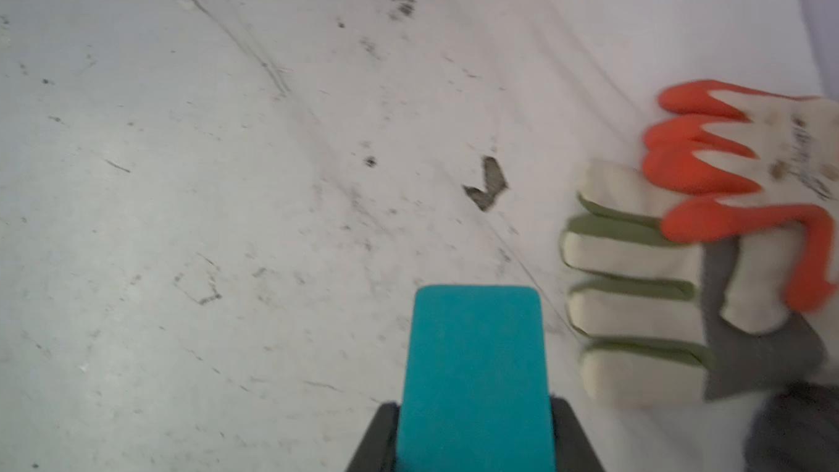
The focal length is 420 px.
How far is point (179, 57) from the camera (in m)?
0.240
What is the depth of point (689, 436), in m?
0.261
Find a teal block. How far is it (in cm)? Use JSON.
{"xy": [476, 467], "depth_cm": 7.6}
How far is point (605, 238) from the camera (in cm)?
25.9
